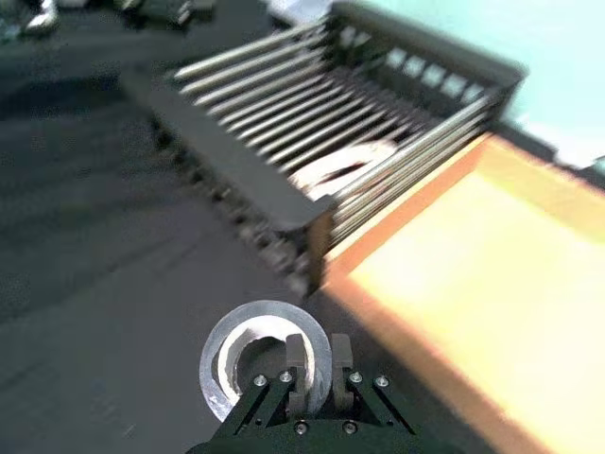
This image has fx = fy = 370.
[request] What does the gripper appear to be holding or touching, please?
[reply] A grey ring that looks like a tape roll
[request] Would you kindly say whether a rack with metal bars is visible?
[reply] Yes, a dark rack with metal bars is visible.
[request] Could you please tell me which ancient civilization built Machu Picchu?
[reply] The Inca
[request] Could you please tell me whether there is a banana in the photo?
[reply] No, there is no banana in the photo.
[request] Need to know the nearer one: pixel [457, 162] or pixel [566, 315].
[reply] pixel [566, 315]
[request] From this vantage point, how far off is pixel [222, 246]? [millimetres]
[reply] 294
